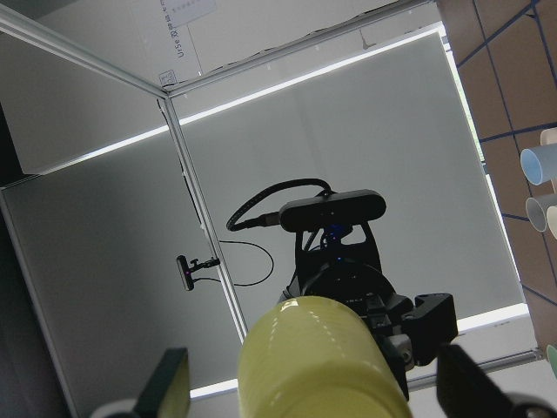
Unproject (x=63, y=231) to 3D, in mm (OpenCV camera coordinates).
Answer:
(-1490, 153, 2786)

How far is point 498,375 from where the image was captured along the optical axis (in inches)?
90.65

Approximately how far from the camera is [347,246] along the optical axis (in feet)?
1.19

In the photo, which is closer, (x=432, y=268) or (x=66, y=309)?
(x=432, y=268)

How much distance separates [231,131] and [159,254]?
0.94 m

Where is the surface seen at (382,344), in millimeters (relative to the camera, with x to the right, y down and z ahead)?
(57, 75, 226)

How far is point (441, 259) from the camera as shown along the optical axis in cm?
246.5

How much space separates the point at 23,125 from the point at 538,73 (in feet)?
9.88

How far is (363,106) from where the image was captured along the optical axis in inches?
96.83

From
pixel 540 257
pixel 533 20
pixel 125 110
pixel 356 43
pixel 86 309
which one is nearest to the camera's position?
pixel 533 20

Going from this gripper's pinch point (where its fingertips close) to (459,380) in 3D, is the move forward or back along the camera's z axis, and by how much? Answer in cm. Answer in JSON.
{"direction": "back", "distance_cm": 3.4}

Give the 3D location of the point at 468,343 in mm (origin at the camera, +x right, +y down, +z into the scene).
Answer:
(1128, 806, 2421)

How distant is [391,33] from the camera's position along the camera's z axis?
2.38 metres

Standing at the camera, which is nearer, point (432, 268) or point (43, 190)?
point (432, 268)

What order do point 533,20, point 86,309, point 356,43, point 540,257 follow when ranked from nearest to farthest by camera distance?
point 533,20 → point 540,257 → point 356,43 → point 86,309

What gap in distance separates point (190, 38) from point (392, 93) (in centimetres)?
129.5

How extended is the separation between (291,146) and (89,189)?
1.40 metres

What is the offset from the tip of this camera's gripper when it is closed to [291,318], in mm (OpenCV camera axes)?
(-6, -4, 37)

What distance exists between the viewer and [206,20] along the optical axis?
2.51 meters

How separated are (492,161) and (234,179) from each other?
1.69 metres

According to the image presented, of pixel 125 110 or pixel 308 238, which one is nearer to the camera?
pixel 308 238

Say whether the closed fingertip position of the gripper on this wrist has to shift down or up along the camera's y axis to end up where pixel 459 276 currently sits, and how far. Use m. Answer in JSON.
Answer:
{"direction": "down", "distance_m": 0.351}

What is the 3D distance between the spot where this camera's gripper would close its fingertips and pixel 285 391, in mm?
20

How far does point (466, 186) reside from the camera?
2.41 metres

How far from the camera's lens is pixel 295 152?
254.4 centimetres

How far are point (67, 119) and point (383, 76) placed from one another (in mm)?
2068

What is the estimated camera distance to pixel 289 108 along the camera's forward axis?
2.53 metres
